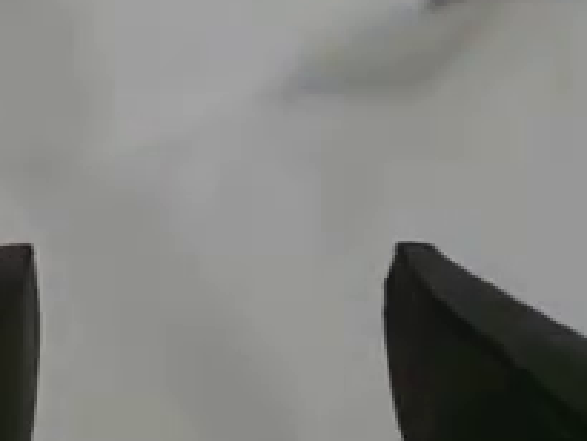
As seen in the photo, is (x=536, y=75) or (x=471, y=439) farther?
(x=536, y=75)

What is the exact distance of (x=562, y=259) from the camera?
21.0 cm

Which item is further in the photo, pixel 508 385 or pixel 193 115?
pixel 193 115

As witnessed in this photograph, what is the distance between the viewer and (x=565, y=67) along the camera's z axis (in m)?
0.226

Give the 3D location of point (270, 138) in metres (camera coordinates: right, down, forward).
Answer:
(-0.006, -0.020, 0.223)

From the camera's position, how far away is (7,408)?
84 millimetres

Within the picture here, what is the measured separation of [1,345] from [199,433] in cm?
12.3

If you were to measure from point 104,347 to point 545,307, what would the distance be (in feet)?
0.306

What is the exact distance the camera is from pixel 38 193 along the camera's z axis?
21.5 centimetres

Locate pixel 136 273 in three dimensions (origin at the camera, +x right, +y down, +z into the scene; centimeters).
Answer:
(-3.6, 1.2, 21.0)

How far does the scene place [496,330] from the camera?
0.087 m

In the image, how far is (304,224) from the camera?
215mm

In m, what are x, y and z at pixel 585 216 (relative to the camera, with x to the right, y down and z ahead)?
(0.061, -0.002, 0.213)

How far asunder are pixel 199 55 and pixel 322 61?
1.21 inches

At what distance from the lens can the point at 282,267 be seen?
0.211 m

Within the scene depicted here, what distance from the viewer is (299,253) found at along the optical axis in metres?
0.213

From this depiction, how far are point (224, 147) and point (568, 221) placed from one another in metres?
0.077

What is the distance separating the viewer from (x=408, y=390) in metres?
0.102

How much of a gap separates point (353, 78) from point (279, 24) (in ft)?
0.080

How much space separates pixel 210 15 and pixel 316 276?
7.5 cm
